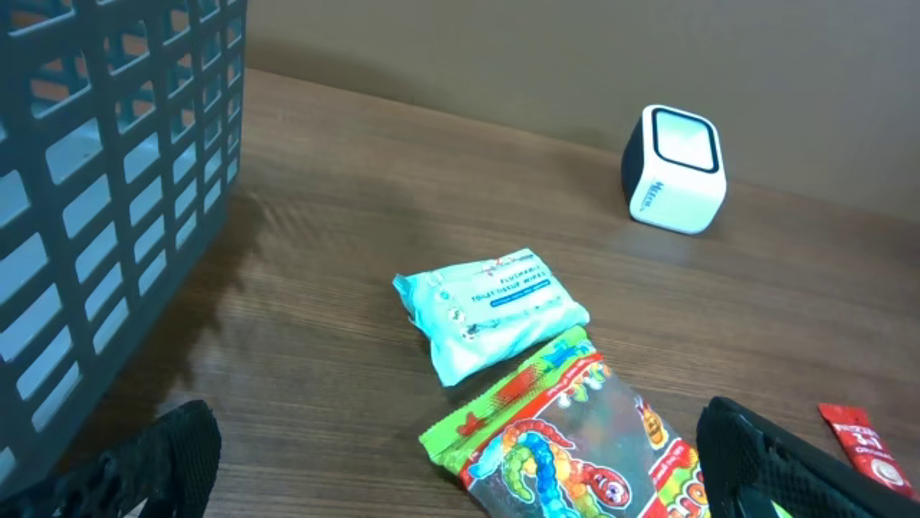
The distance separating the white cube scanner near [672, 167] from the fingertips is 44.0 centimetres.
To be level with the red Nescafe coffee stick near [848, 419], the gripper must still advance 17.9 centimetres.
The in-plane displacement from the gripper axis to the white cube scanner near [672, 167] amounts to 20.9 centimetres right and 4.8 centimetres down.
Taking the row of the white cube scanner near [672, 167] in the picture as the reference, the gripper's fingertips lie below it.
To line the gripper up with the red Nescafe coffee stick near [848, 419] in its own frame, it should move 28.0 centimetres right and 17.8 centimetres down.
